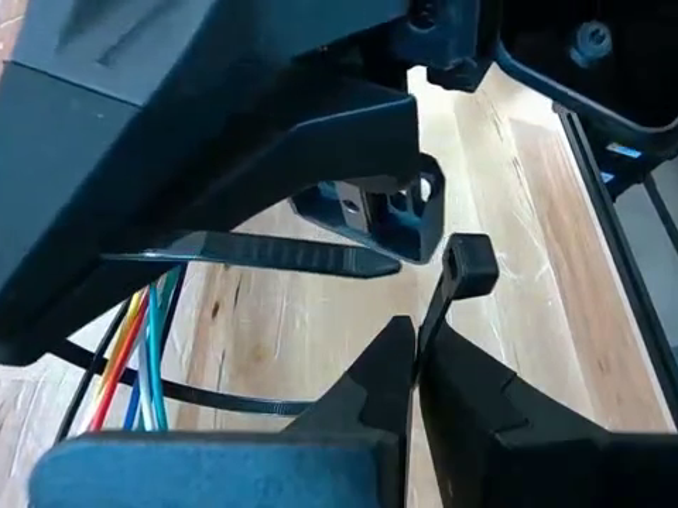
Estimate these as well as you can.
Operator: the spot at 608,282 further from lens than the spot at 140,212
Robot: Yes.
Operator: how far the spot at 595,35 from the spot at 410,226
Answer in centimetres.
Robot: 8.1 cm.
Operator: Which of these two is further from the camera: the spot at 332,191, the spot at 595,35?
Robot: The spot at 332,191.
Operator: Does the camera see the spot at 410,226 at a greater distance than the spot at 524,40?
Robot: Yes.
Operator: Given 20 cm, is the spot at 464,160 nearer the camera than that?
Robot: No.
Operator: The spot at 140,212 to the spot at 332,191, how far? Answer in centimetres.
Robot: 10.4 cm.
Operator: Find the real distance, not the image one, between the spot at 464,160 and the spot at 608,282. Answer in centimetres.
Robot: 11.2 cm.
